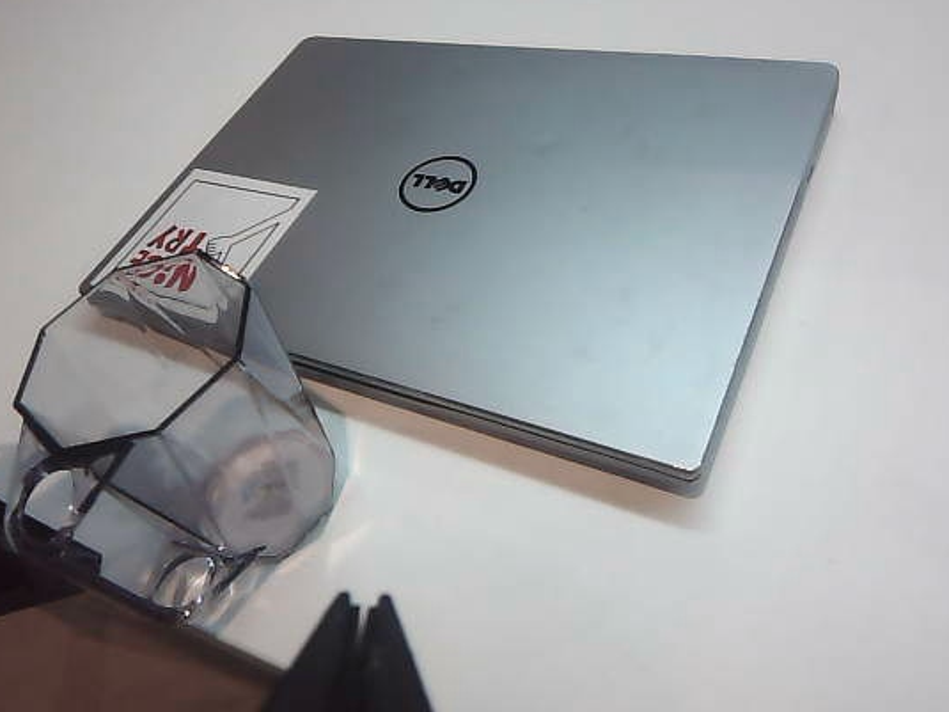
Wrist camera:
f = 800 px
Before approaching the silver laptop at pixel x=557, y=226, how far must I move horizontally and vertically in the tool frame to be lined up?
right by 5.5cm, then down by 7.3cm
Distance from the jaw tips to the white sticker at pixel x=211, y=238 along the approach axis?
31.4cm
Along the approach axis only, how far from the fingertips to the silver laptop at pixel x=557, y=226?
26.6cm
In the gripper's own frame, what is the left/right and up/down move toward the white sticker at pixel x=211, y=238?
left by 11.7cm, then down by 10.5cm
